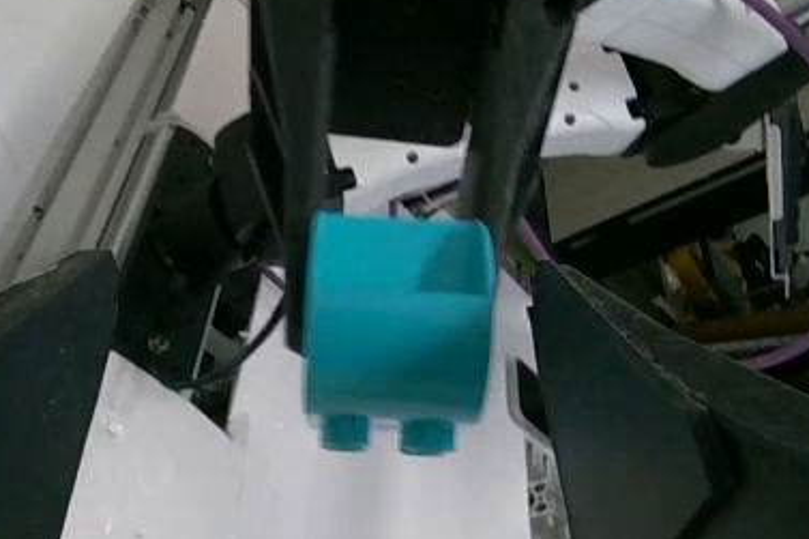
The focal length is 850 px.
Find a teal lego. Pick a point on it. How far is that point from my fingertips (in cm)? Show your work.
Where the fingertips would meet: pixel (317, 276), depth ≈ 14.9 cm
Teal lego: pixel (402, 290), depth ≈ 14.4 cm
Forward = object depth − fingertip depth = 14.4 − 14.9 = -0.5 cm
Right of the fingertips ≈ 1.5 cm
Down from the fingertips ≈ 0.2 cm
Straight-line distance = √(forward² + right² + down²) = √((-0.5)² + 1.5² + 0.2²) = 1.6 cm
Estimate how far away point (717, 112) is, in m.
0.491
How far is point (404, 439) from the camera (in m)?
0.157
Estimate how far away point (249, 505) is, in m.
0.545
